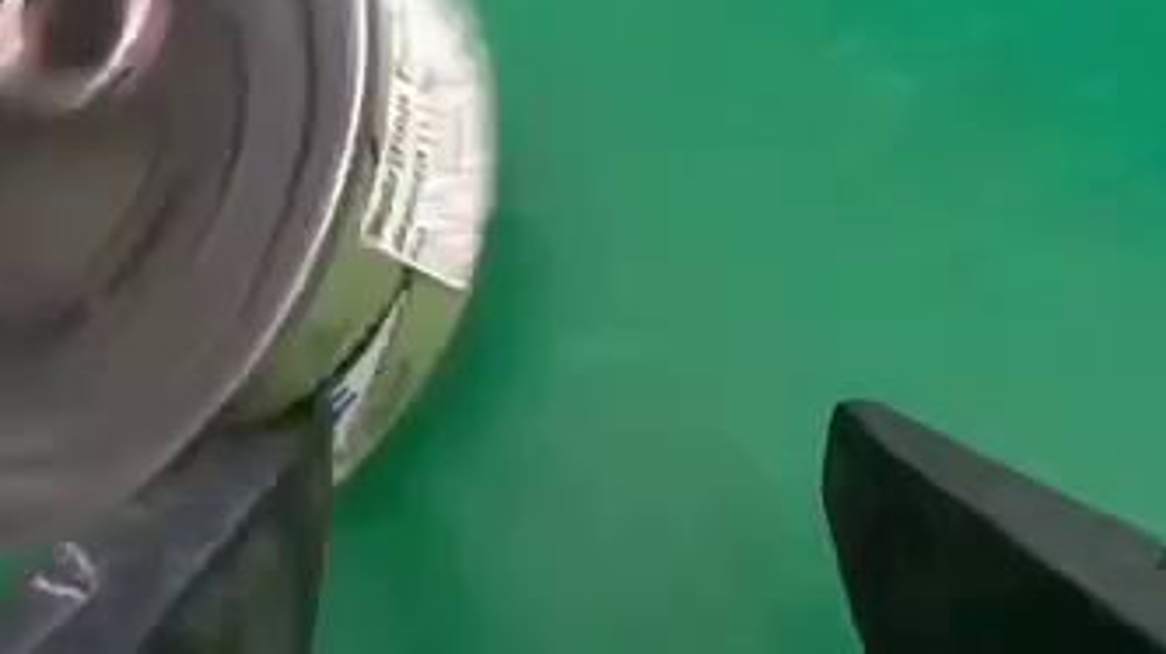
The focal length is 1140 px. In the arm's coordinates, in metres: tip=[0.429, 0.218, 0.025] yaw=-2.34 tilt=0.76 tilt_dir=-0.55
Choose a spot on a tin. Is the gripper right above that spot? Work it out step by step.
Tin: at (379, 361)
Spot straight below the gripper: (638, 530)
Offset right in the picture ≈ -0.024 m
Offset up in the picture ≈ 0.013 m
Picture right, in the arm's axes = (cos(yaw), sin(yaw)) = (cos(-2.34), sin(-2.34)) = (-0.696, -0.718)
Picture up, in the arm's axes = (-sin(yaw), cos(yaw)) = (0.718, -0.696)
Move = offset right × picture right + offset up × picture up = -0.024 × (-0.696, -0.718) + 0.013 × (0.718, -0.696) = (0.026, 0.008) m
Target = tip + move = (0.429, 0.218) + (0.026, 0.008) = (0.455, 0.226) m
Length of the move = √(0.026² + 0.008²) = 0.027 m
Lined up (within 0.02 m)? 0.027 ≥ 0.02, so no
